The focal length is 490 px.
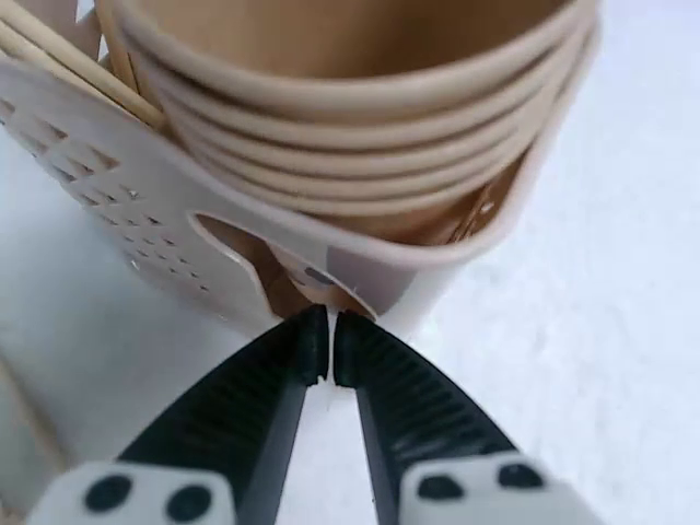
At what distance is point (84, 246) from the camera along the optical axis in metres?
0.247

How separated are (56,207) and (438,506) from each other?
256 millimetres

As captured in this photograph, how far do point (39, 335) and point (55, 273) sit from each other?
1.20 inches

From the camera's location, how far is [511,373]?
0.775 feet

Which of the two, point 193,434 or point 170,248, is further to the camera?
point 170,248

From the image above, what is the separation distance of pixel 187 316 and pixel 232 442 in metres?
0.160

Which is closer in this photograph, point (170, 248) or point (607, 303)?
point (170, 248)

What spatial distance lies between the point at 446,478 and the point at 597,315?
20.1 cm

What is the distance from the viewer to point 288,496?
0.681 feet

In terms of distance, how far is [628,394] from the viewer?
0.235 meters

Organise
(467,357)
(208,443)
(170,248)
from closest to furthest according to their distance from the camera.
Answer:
1. (208,443)
2. (170,248)
3. (467,357)

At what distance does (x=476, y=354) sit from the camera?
23.8 centimetres

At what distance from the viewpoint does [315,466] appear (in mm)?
213

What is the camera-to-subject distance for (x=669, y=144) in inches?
11.56

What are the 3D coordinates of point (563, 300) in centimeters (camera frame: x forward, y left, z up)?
(25.2, -10.4, -1.9)

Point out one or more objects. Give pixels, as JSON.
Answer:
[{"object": "basket", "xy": [131, 207]}, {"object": "stacked paper cups", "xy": [362, 109]}]

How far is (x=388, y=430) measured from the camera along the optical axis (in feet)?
0.307

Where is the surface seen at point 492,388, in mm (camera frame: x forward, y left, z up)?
(233, -63, -59)
